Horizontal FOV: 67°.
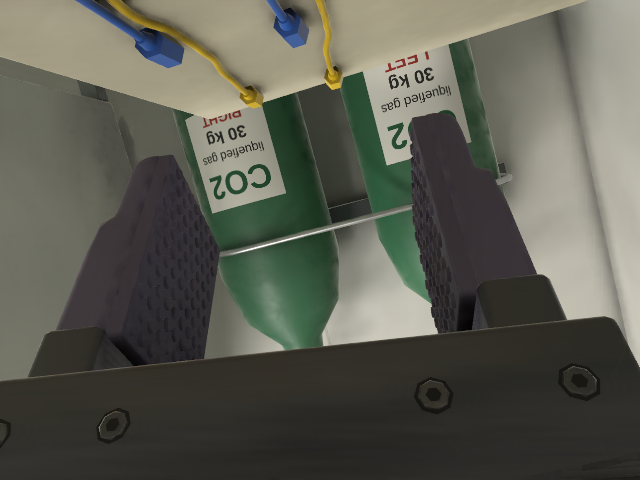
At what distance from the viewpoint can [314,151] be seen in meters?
1.011

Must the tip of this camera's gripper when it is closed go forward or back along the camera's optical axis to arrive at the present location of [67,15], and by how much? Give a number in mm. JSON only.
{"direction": "forward", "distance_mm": 61}

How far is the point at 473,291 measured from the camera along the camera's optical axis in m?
0.079

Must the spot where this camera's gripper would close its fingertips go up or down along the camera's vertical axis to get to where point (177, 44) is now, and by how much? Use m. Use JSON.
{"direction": "up", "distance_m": 0.083}

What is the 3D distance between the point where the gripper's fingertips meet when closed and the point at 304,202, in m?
0.677

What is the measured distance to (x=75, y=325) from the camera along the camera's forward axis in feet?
0.285

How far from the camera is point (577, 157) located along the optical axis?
3.074 feet

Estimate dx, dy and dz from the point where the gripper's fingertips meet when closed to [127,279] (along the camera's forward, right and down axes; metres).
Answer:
(-0.037, -0.033, 0.021)

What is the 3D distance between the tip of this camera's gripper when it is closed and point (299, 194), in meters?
0.673

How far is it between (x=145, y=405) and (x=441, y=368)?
0.041 m

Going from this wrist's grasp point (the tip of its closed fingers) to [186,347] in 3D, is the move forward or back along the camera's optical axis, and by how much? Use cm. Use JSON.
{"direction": "back", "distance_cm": 1.8}

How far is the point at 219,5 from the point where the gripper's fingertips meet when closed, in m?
0.136

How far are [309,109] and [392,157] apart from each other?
321 millimetres

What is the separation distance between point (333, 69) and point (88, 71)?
18.1cm

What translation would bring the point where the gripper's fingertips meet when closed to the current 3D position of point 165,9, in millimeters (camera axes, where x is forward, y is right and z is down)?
(79, -63, -87)

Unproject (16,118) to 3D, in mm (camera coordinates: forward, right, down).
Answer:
(723, -457, -183)

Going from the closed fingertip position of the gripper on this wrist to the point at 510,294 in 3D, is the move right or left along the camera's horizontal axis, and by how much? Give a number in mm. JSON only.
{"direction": "right", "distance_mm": 34}

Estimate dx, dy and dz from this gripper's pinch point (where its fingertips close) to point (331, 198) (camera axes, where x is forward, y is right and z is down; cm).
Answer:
(88.8, 2.9, -7.5)

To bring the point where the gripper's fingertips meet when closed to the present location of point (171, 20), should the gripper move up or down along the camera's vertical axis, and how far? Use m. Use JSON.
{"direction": "up", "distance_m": 0.088}

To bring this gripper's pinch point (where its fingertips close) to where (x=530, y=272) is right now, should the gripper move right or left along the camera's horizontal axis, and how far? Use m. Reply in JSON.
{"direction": "right", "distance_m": 0.039}
